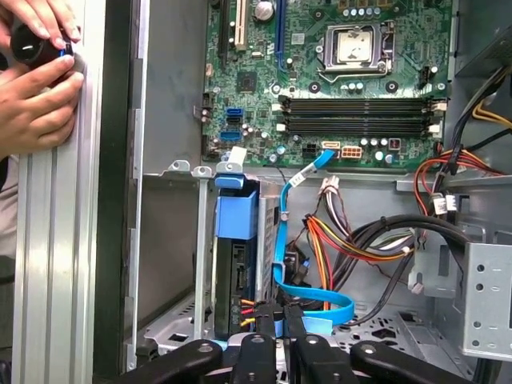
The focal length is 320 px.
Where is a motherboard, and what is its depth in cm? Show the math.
Position in the image: (308, 78)
Edges: (205, 85), (448, 85)
Apparent size = 448 - 205 = 243 px
Actual size: about 24.9 cm
Distance from the camera = focal length * actual size / apparent size = 320 * 24.9 / 243 = 32.8 cm
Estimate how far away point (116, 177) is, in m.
0.201
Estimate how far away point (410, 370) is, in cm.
9.7
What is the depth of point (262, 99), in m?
0.341
